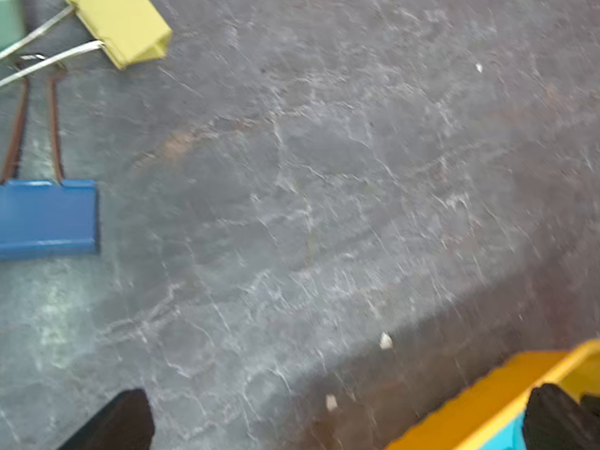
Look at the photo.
Q: To push the blue clip at (22, 218) away from the yellow clip at (114, 7), should I put my hand on the right or left side of the blue clip at (22, 218), as seen from the camera?
A: right
Q: Dragging a cursor across the photo from the right edge to the left edge, which would it pass first, the yellow clip at (114, 7) or the blue clip at (22, 218)?
A: the yellow clip
